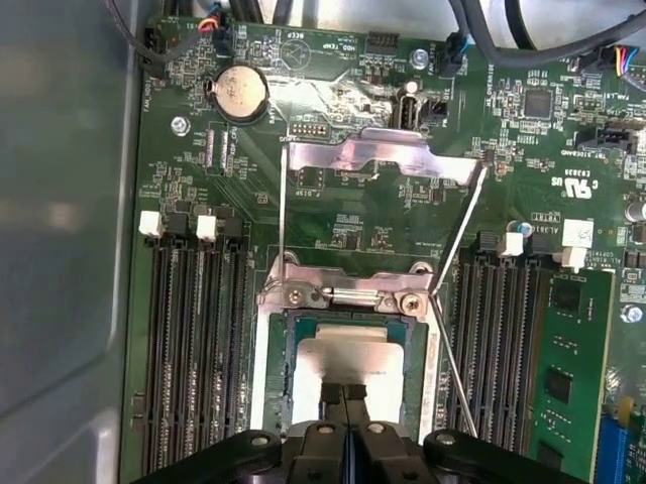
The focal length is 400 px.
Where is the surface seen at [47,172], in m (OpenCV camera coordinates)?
(-0.076, -0.021, 0.111)

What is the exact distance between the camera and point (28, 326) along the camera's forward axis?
10.7cm

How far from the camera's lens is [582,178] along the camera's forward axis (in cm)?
16.8

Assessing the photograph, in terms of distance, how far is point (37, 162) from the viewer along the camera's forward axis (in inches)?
4.18

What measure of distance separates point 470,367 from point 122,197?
156 millimetres

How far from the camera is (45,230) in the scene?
0.112 m

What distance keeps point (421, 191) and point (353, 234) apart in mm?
33

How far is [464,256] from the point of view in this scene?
0.537ft

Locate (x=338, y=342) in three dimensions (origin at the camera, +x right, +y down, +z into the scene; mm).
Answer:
(7, 38, 157)

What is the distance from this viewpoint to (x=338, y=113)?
0.163m

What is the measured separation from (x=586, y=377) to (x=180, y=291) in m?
0.155

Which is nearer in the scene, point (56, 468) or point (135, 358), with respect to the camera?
point (56, 468)

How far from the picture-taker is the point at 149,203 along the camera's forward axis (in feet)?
0.528

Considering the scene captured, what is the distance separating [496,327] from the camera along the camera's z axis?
0.165 m

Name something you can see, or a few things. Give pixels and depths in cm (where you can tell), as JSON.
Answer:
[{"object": "case wall", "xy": [61, 253], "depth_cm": 11.9}, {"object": "coin battery", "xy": [238, 89], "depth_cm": 15.6}, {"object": "cpu cover", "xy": [357, 154]}]

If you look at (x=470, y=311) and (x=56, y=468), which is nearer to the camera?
(x=56, y=468)

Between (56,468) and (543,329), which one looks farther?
(543,329)

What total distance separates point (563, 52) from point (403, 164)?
77mm
